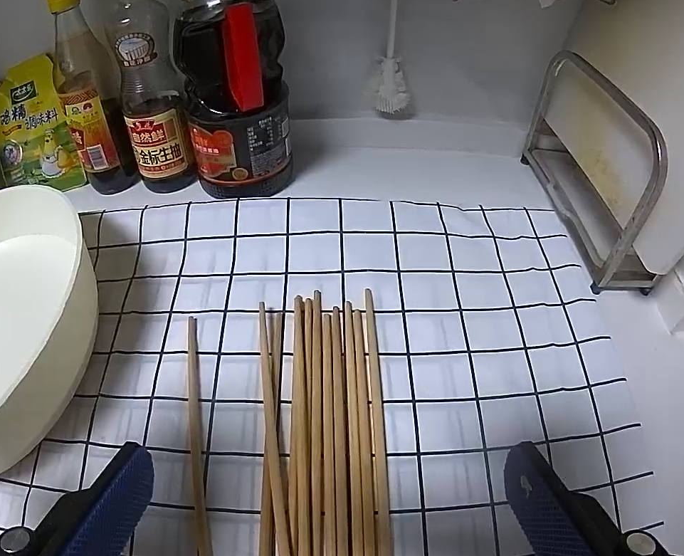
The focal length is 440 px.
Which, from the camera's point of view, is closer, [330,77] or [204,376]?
[204,376]

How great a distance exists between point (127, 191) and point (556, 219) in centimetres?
45.9

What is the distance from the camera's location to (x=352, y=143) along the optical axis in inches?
19.38

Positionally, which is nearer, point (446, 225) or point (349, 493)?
point (349, 493)

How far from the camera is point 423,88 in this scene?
17.75 inches

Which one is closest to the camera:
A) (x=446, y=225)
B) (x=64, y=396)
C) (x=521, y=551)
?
(x=521, y=551)

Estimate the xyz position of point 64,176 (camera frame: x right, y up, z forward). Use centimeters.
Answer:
(-33.0, 13.3, 44.2)

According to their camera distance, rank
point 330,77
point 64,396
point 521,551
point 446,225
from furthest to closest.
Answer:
1. point 330,77
2. point 446,225
3. point 64,396
4. point 521,551

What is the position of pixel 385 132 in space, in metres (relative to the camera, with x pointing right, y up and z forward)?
(0.050, 0.168, 0.485)

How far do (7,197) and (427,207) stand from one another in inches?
16.23

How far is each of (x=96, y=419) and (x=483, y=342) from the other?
0.976ft

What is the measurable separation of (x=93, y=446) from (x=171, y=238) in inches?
7.78

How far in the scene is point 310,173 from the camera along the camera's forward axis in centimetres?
46.3

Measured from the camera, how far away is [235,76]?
13.09 inches

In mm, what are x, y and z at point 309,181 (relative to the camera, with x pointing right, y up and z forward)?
(-33, 102, 454)

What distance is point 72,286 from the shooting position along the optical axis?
0.822ft

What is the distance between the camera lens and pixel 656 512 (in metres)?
0.215

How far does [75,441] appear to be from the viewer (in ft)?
0.846

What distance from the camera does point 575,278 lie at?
350 millimetres

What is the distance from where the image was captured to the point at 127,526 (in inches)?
3.22

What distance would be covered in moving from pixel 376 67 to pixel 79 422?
0.430 m

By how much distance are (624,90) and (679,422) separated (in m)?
0.291

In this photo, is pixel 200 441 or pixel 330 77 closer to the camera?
pixel 200 441
